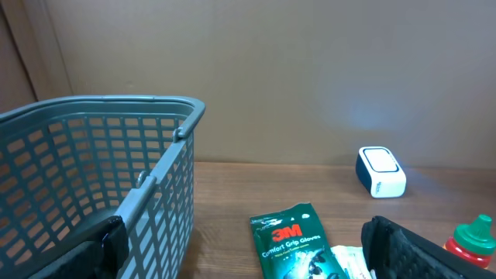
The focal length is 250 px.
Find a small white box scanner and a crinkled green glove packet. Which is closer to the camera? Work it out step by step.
Small white box scanner: pixel (380, 171), depth ≈ 62.4 cm
Crinkled green glove packet: pixel (293, 249), depth ≈ 45.0 cm
Compare the depths: 45.0 < 62.4
Closer: crinkled green glove packet
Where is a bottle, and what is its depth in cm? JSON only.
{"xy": [470, 243], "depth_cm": 31.7}
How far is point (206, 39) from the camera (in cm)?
64.7
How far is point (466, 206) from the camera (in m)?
0.598
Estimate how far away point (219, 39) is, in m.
0.645
